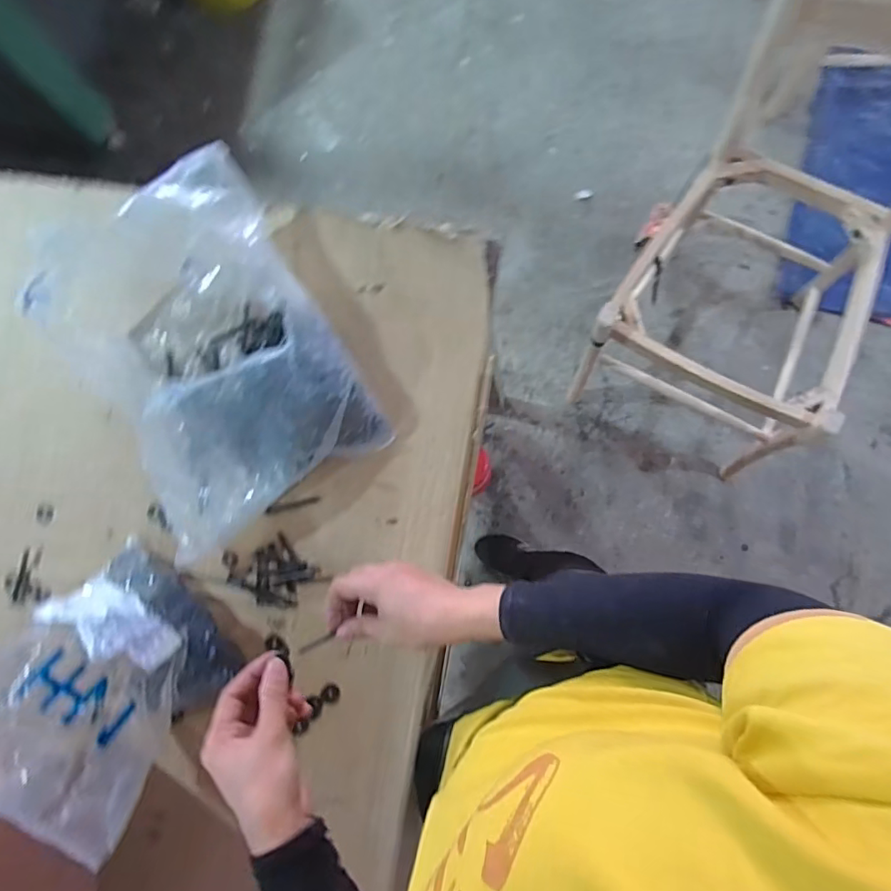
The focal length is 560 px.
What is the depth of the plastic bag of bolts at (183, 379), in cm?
58.9
